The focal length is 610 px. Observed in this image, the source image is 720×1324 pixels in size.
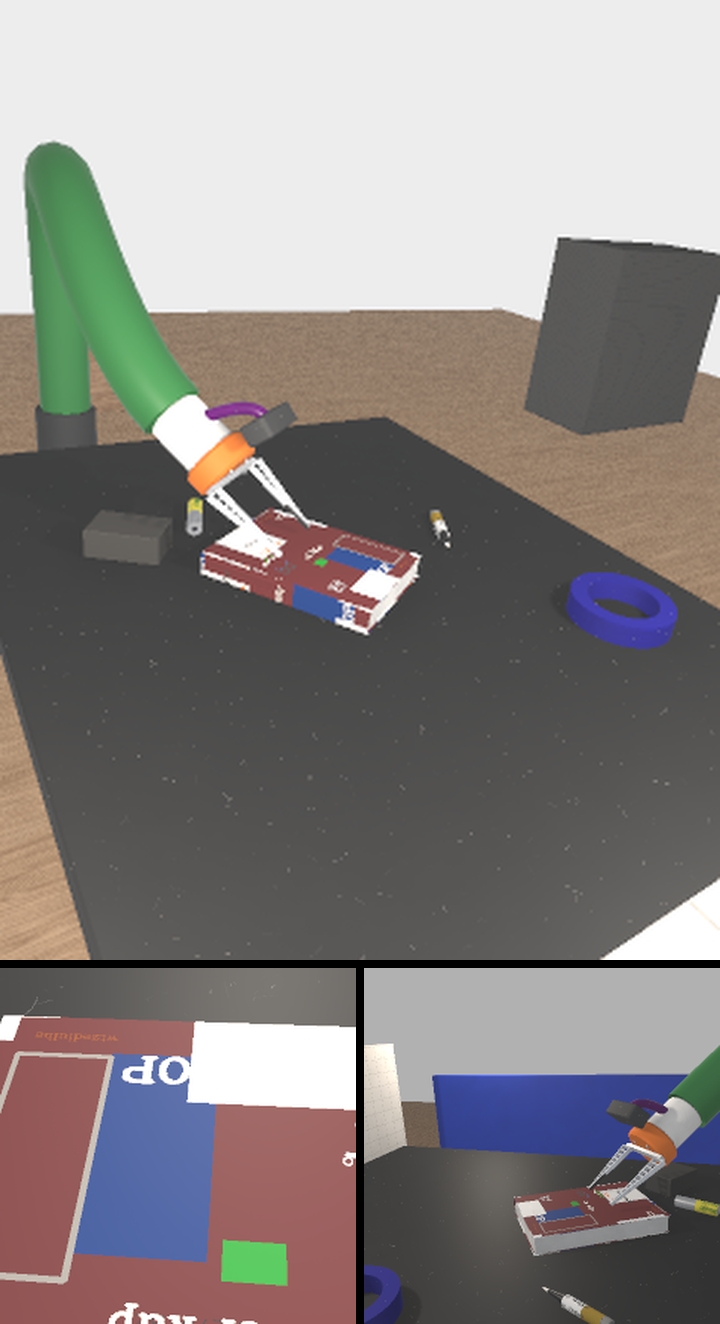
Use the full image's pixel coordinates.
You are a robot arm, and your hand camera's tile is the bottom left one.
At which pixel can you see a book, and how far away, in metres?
[199, 1302], 0.132 metres

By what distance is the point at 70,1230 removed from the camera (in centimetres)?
14.4

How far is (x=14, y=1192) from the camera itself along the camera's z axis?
152mm

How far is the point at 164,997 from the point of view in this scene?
246mm

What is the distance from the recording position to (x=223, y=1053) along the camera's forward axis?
184 mm

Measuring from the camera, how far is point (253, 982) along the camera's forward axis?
0.825ft

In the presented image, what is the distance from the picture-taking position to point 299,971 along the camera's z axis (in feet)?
0.839

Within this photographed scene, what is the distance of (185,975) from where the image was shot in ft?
0.839

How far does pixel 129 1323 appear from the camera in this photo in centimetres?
12.9
